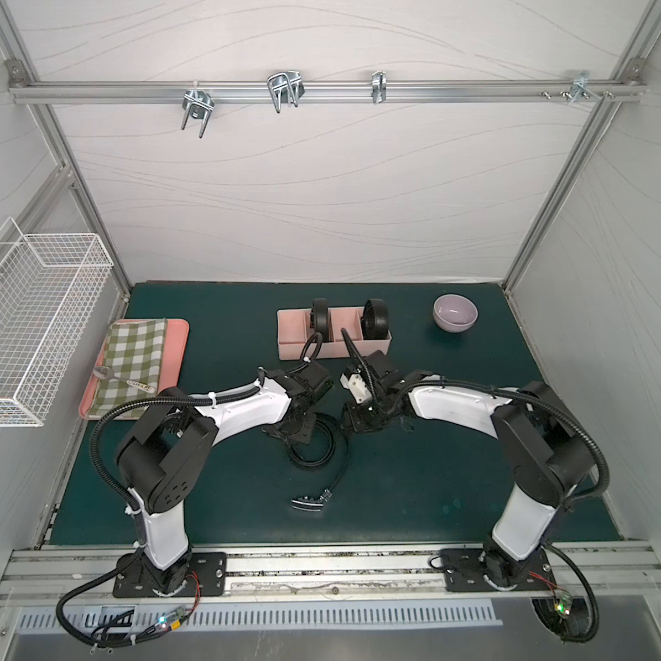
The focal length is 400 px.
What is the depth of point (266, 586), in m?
0.740
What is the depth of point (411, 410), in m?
0.689
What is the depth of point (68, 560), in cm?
77.6
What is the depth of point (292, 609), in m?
0.722
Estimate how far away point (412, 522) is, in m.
0.821
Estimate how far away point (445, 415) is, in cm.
62.3
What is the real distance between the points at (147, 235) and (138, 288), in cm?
20.1
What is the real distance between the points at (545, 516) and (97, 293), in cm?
81.1
